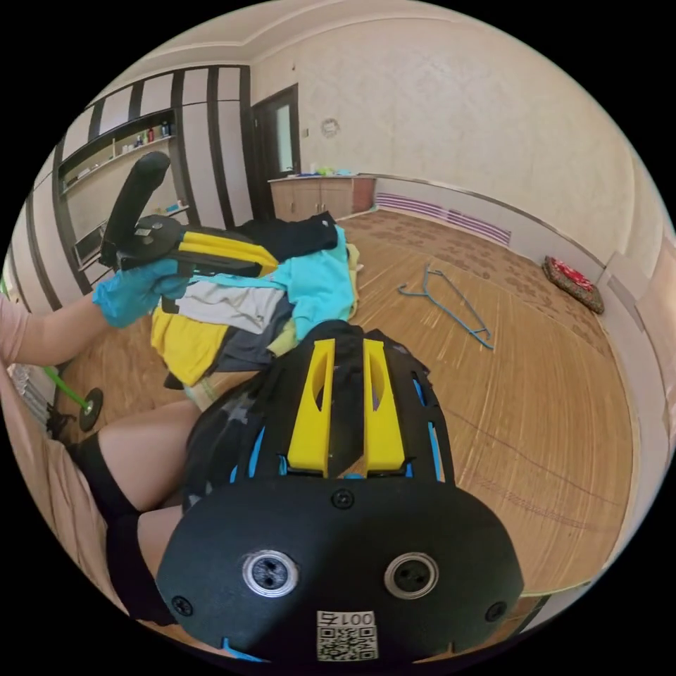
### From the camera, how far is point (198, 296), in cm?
46.4 centimetres.

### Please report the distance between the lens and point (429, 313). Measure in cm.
53.4 centimetres.

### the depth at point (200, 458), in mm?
234 millimetres.

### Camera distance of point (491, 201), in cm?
105.0 centimetres.

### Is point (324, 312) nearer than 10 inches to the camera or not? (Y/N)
N.

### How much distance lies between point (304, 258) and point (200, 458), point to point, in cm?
51.8 centimetres.

